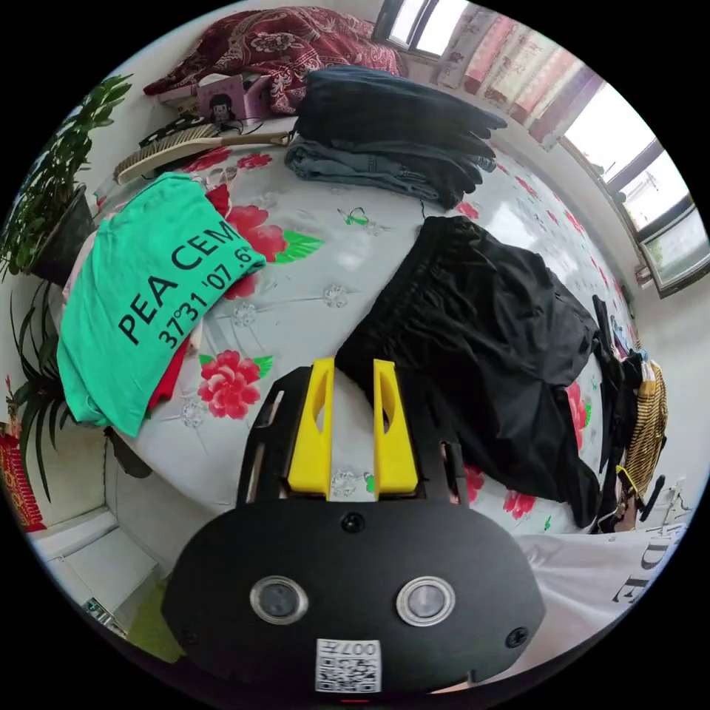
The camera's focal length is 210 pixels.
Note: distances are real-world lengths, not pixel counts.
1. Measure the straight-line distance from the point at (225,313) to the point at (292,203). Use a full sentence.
distance from the point at (225,313) to the point at (292,203) is roughly 22.9 centimeters
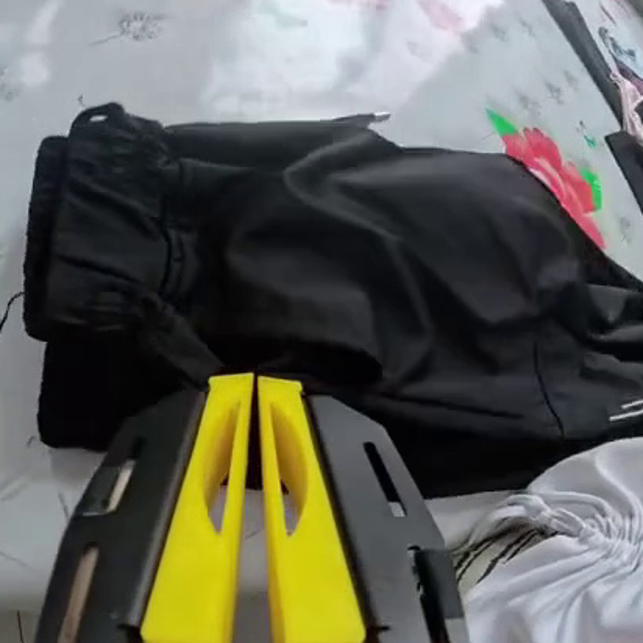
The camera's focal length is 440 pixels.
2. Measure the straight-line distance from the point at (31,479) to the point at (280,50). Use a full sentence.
distance from the point at (31,479) to the point at (280,50) is roughly 39.7 centimeters
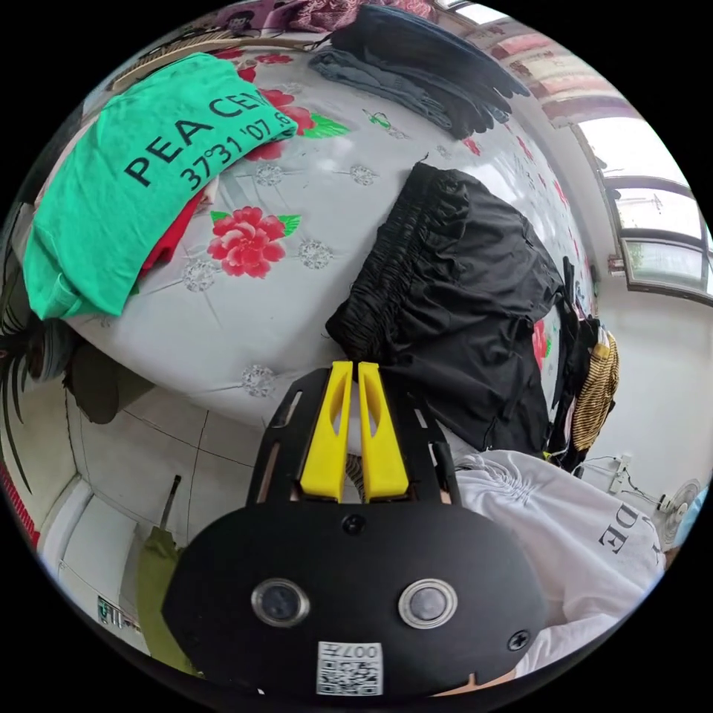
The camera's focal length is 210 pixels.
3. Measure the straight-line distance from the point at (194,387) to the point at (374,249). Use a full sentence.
distance from the point at (194,387) to the point at (374,249) is roughly 25.7 centimeters
